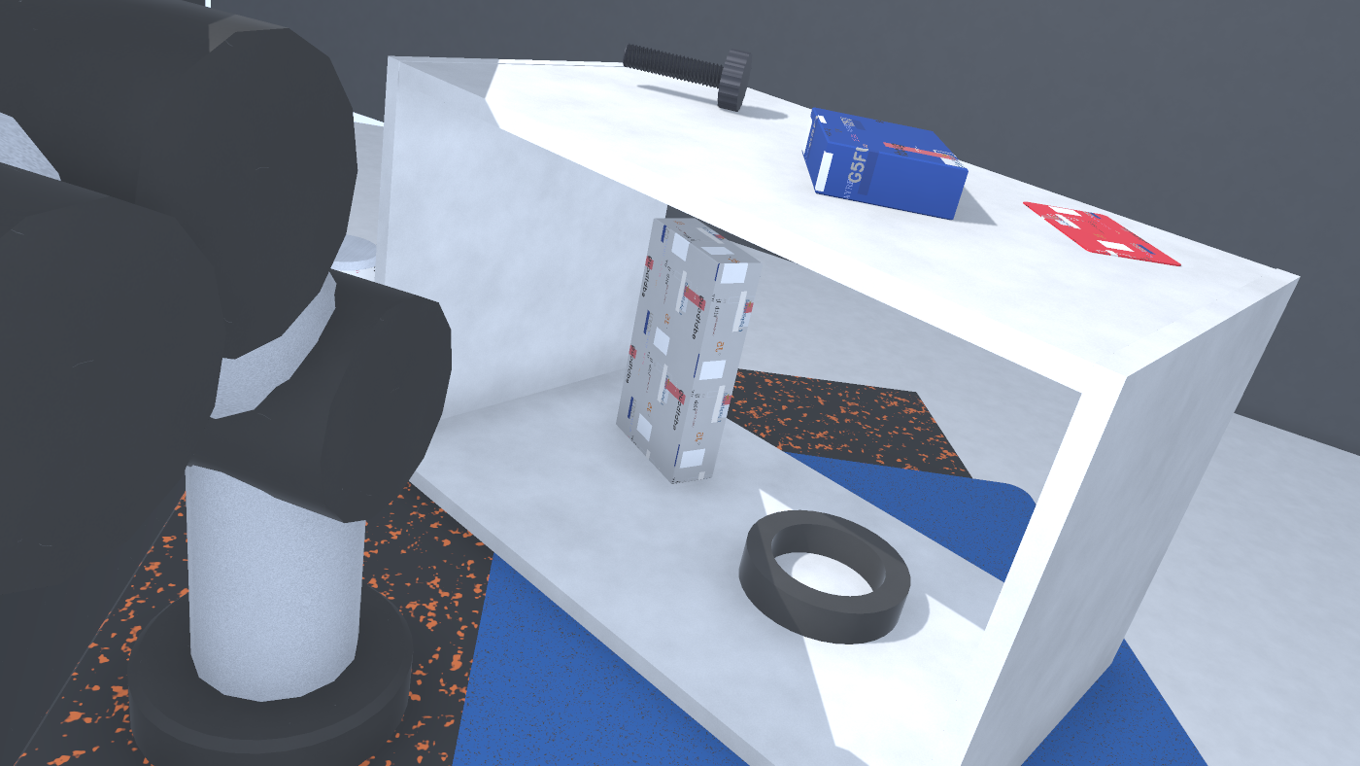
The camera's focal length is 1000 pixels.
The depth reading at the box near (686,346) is 0.71 m.
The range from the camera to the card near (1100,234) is 0.55 m.
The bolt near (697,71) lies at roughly 0.66 m from the camera.
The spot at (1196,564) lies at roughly 2.56 m from the camera.
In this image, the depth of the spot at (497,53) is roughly 4.48 m.
